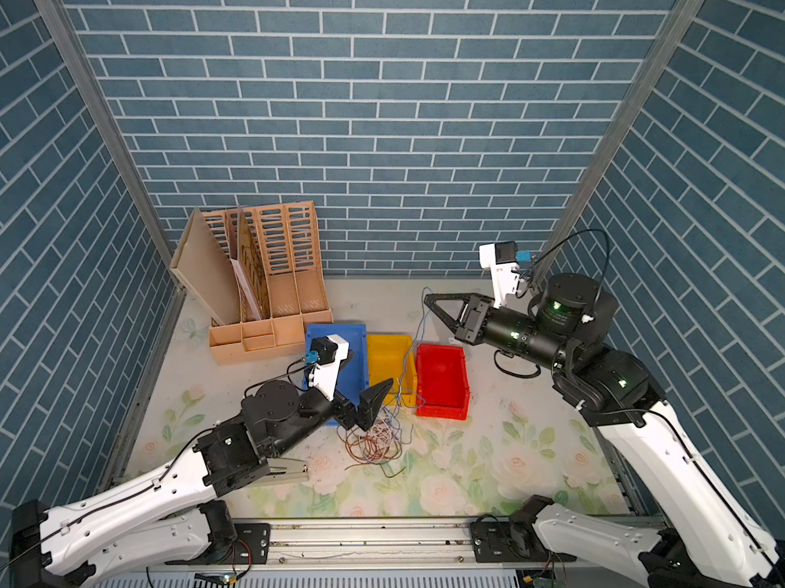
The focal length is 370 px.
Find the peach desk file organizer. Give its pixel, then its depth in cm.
(267, 258), 116.1 cm
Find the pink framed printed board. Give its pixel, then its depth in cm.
(245, 268), 90.4 cm
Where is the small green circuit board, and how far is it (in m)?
(545, 584), 0.718 m
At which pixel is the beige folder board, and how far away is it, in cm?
(199, 259), 99.0 cm
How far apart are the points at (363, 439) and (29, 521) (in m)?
0.617
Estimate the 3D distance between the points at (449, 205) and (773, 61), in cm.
61.2
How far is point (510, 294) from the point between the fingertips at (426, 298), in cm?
12.0
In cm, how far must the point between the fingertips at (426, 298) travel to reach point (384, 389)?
15.7
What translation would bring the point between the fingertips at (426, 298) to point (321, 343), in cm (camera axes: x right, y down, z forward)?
-15.8, 6.5, -5.9
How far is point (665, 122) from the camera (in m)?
0.782
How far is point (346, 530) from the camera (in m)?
0.782
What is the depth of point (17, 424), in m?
0.644
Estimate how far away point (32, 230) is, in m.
0.677
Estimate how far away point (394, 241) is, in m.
1.163
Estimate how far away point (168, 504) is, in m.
0.457
